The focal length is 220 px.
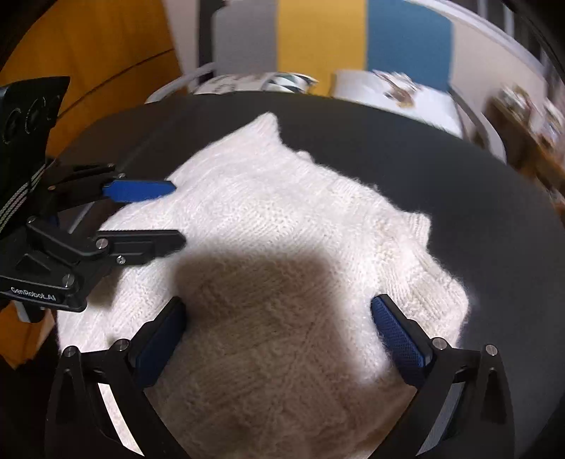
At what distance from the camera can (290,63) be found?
75.6 centimetres

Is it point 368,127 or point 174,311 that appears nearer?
point 174,311

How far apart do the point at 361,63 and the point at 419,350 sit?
3.340 ft

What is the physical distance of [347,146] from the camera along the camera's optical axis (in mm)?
255

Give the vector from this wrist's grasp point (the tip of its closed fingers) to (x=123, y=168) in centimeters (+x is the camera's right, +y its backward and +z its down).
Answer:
(-26.4, -15.8, -15.2)

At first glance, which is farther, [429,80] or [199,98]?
[429,80]

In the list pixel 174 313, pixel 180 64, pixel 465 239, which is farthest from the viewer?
pixel 180 64

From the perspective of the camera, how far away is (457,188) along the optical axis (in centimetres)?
20.5

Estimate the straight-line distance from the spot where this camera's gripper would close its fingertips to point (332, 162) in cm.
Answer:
17.4

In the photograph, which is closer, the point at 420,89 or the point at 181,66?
the point at 420,89

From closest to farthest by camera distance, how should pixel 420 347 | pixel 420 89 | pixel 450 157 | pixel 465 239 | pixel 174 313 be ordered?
1. pixel 420 347
2. pixel 174 313
3. pixel 465 239
4. pixel 450 157
5. pixel 420 89

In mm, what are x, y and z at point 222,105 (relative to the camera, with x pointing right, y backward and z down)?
(-116, -375, -269)

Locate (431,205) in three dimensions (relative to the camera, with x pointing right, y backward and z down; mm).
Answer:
(164, -193, -35)

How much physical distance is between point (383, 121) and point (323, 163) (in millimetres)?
179

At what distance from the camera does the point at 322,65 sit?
71.7cm

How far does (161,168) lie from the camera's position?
0.266 m

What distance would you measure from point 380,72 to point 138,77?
1.430 metres

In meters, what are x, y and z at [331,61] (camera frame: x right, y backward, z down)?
(0.224, -0.690, -0.756)

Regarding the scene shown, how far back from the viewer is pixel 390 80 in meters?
0.572

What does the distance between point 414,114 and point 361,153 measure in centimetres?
54.1

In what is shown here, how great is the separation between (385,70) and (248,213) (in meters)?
0.967

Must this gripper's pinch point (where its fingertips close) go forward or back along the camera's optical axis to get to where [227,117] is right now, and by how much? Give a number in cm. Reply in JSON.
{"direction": "forward", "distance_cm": 20.7}

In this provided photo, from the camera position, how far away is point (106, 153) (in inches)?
13.75

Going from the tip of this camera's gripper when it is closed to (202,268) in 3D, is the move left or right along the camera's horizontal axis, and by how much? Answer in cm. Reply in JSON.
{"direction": "left", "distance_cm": 4.4}

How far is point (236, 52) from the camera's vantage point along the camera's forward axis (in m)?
0.783

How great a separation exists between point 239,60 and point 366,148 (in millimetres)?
1005

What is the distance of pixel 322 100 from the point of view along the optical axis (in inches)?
14.03
